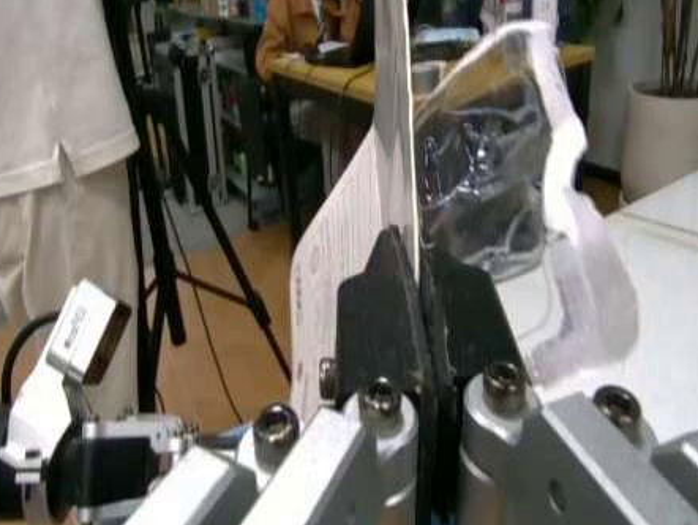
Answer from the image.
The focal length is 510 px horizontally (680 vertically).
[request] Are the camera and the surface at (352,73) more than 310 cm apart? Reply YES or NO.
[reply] NO
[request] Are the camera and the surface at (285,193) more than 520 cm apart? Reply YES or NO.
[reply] NO
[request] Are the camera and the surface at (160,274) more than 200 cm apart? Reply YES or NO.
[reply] NO
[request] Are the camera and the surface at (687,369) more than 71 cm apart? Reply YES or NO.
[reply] NO
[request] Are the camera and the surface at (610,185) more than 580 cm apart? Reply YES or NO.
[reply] NO
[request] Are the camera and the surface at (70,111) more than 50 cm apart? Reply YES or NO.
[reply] YES
